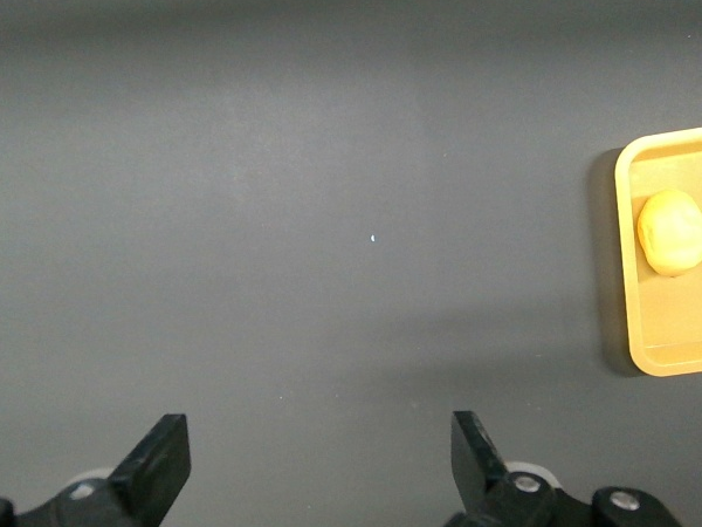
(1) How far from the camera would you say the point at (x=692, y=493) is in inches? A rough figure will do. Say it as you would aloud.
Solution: Twenty-one inches.
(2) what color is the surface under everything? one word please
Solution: gray
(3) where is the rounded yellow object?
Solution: it's in the yellow tray on the right.
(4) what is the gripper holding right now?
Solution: nothing, it's empty
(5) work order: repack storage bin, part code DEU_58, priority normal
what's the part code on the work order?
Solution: DEU_58
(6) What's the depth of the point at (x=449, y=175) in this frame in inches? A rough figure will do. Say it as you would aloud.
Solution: Twenty inches.
